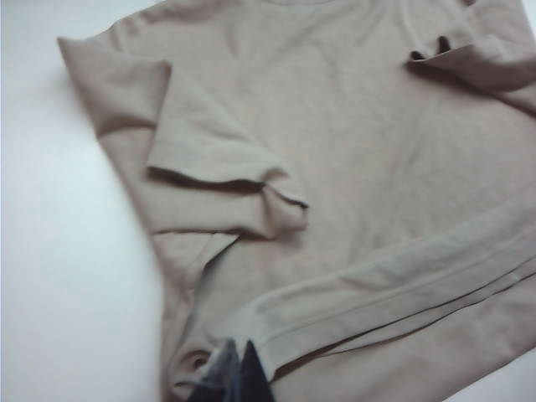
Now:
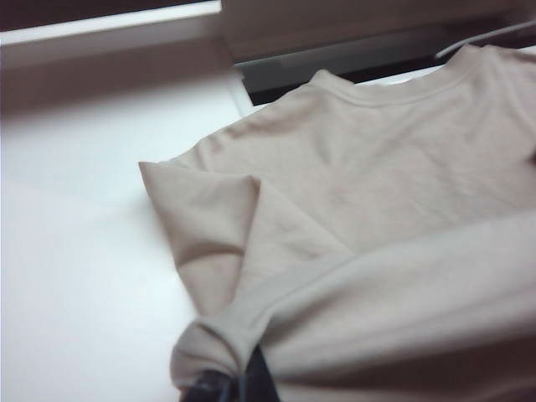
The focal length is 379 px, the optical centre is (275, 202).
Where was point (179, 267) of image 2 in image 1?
[99, 137]
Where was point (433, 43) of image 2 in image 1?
out of view
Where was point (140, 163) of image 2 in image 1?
[58, 38]
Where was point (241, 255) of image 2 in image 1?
[154, 128]
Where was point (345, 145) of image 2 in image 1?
[252, 39]
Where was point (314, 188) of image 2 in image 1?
[222, 77]
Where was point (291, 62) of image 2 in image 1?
out of view
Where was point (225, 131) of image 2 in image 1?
[141, 15]
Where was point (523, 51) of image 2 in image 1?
out of view
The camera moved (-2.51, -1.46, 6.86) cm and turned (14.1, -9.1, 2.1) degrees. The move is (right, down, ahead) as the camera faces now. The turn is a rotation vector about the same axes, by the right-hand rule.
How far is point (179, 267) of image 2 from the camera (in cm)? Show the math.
Same point in image 1: (99, 137)
Lens distortion: small
With the camera's turn undone = (99, 137) rotated by (-14.1, 9.1, -2.1) degrees = (169, 237)
Shift in y = 237 - 267 = -30 px
Pixels from centre = 237 - 202 = 35 px
Depth = (focal length · move down - pixels from centre · move ahead) / shift = (379 · (-1.46) - 35 · 6.86) / (-30) = (-553.34 - 240.1) / (-30) = -793.44 / (-30) = 26.4 cm
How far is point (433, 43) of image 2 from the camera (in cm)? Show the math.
Same point in image 1: out of view, so can't triangulate
Depth by eye ≈ 41.6 cm
